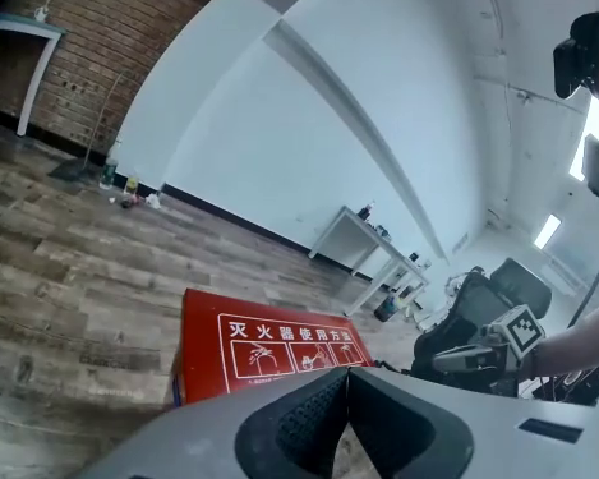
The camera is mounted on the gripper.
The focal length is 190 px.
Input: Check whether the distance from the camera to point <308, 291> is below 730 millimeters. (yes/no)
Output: No
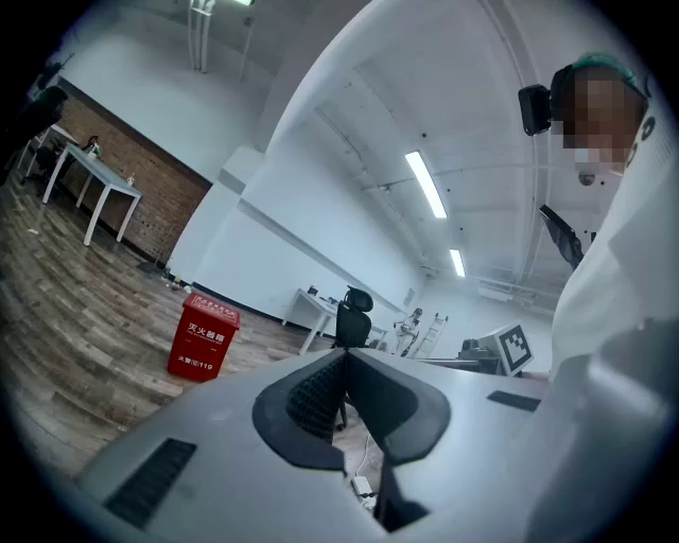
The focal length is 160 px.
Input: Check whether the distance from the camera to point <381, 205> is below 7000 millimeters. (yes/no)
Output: Yes
